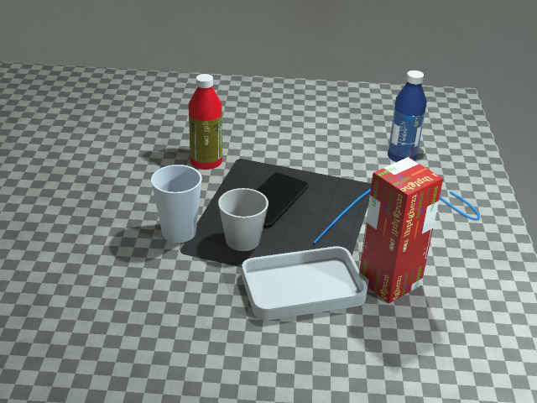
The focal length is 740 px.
Of the tray at pixel [303, 283] and the bottle at pixel [205, 125], the one nearer the lens is the tray.
The segment joining the phone at pixel [280, 195] and the tray at pixel [303, 283] has a length of 23 cm.
Measured point to point, the bottle at pixel [205, 125] and the point at [143, 396] are 55 cm apart.
The point at [295, 184] is at a depth of 136 cm.
The straight-line distance between the point at [412, 279] and the cup at pixel [242, 227] is 27 cm.
